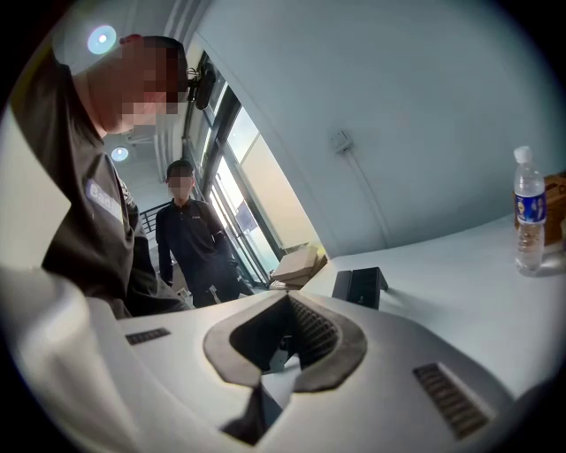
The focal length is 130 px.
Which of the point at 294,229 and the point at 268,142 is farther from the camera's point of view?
the point at 294,229

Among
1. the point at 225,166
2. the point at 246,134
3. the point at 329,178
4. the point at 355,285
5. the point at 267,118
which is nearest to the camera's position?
the point at 355,285

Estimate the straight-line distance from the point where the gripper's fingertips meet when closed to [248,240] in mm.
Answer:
2125

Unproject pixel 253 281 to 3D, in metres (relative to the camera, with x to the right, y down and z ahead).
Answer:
(-0.657, 1.189, 2.632)

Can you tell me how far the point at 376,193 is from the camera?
1.651 ft

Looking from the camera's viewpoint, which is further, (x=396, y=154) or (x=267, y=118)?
(x=267, y=118)

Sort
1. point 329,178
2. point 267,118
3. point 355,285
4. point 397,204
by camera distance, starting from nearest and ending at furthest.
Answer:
point 355,285 → point 397,204 → point 329,178 → point 267,118

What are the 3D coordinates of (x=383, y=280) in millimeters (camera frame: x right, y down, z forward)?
(251, 140, 282)

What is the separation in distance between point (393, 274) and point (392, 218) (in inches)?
10.95

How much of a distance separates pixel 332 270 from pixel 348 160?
0.500 meters

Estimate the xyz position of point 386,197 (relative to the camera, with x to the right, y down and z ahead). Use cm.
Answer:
(42.7, -11.5, 48.1)

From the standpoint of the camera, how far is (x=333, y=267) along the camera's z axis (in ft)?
1.947

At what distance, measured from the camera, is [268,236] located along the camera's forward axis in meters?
1.671

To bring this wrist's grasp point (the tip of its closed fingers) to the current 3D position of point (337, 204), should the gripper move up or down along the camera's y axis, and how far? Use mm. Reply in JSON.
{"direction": "up", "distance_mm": 154}

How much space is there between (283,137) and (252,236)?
1.565 meters

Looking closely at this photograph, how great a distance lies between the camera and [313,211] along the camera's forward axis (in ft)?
2.426

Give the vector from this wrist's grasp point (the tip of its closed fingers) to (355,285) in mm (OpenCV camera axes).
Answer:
(174, 91, 174)

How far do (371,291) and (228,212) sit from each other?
229.8 centimetres

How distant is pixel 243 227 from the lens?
2088mm

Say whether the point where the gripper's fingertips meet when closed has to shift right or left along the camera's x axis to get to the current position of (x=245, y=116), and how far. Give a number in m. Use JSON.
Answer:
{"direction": "left", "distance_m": 0.436}

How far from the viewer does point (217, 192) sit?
7.215ft

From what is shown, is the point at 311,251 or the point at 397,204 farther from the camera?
the point at 311,251

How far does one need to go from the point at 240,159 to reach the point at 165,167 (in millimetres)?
3817

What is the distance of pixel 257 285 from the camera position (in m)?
2.578

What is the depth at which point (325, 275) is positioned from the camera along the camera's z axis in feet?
1.848

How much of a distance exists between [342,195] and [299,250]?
429 millimetres

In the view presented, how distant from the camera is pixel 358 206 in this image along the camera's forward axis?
577 mm
